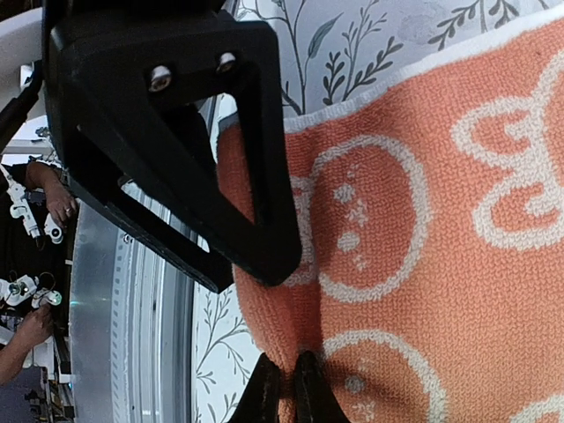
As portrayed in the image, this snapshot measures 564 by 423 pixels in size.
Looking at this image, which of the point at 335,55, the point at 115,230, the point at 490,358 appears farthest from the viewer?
the point at 115,230

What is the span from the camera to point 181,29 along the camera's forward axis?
62mm

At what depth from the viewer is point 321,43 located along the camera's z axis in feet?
0.424

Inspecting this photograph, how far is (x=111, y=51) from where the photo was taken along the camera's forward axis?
5.0 cm

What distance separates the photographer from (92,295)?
341 mm

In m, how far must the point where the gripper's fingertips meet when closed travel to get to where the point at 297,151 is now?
0.075

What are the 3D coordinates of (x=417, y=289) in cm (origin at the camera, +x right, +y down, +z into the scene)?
(3.4, 2.0, 6.9)

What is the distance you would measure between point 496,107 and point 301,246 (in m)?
0.069

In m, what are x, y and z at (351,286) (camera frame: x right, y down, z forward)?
(0.019, 0.022, 0.082)

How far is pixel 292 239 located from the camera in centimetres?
8.9

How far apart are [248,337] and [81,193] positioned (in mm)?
91

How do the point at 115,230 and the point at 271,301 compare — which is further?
the point at 115,230

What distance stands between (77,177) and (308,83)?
4.14 inches

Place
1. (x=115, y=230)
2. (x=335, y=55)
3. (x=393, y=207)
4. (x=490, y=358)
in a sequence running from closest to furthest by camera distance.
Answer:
1. (x=490, y=358)
2. (x=393, y=207)
3. (x=335, y=55)
4. (x=115, y=230)

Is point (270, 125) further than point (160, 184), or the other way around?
point (270, 125)

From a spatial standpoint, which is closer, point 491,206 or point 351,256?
point 491,206

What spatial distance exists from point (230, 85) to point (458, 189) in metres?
0.070

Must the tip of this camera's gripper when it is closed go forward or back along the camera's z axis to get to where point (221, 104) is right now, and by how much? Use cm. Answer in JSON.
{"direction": "forward", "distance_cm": 9.0}

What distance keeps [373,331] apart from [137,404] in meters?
0.232

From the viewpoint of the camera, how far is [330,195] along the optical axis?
95mm

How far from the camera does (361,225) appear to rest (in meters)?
0.085

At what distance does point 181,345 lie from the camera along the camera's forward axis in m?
0.188

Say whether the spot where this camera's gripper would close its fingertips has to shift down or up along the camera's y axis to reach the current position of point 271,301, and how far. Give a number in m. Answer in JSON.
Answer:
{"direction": "up", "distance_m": 0.024}

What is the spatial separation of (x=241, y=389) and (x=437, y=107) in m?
0.134

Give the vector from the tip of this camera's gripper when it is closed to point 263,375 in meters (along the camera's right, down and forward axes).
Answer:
(-0.007, -0.006, -0.018)

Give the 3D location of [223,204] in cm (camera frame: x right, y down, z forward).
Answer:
(-1.5, -0.1, 7.4)

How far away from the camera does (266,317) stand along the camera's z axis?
86mm
